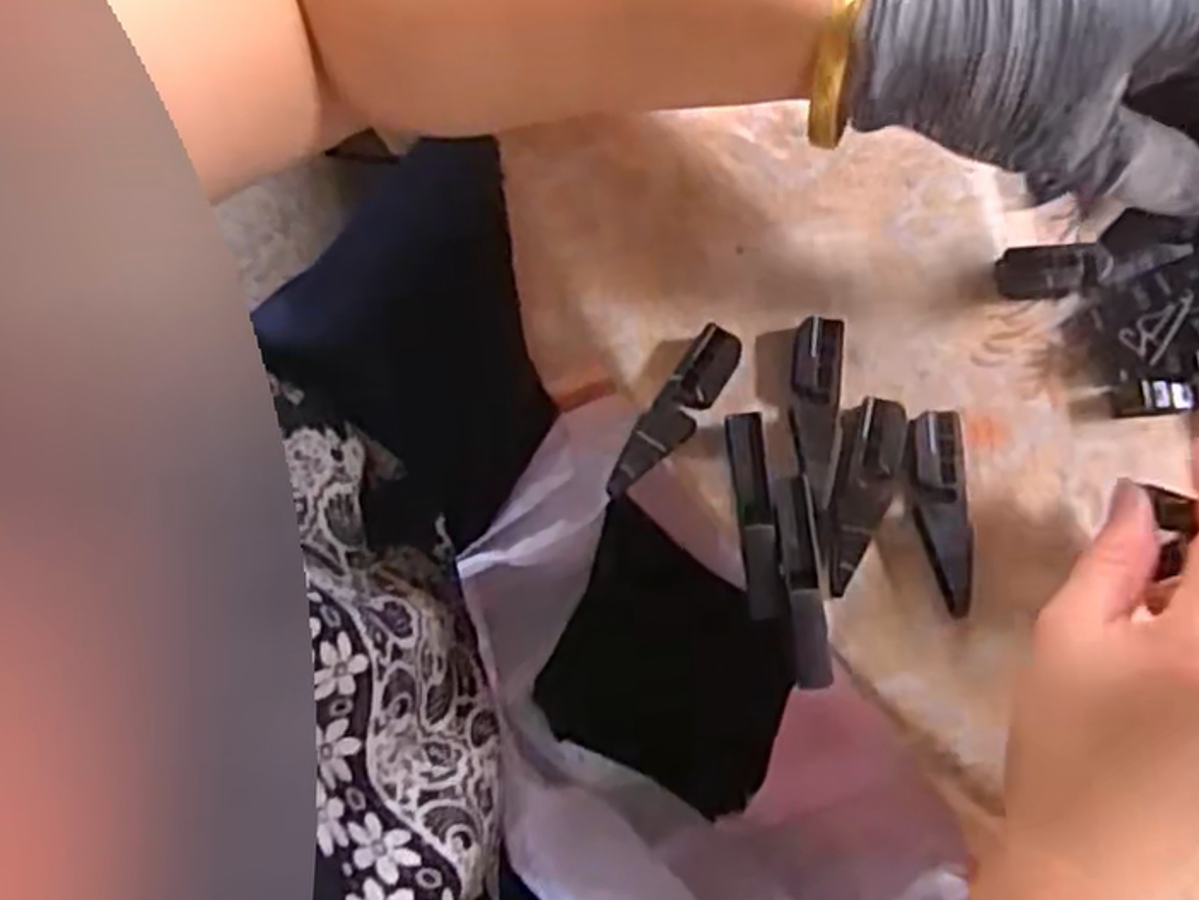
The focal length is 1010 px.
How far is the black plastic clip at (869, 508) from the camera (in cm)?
33.3
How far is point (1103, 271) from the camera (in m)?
0.343
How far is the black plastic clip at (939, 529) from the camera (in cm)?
33.1
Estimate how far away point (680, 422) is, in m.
0.331
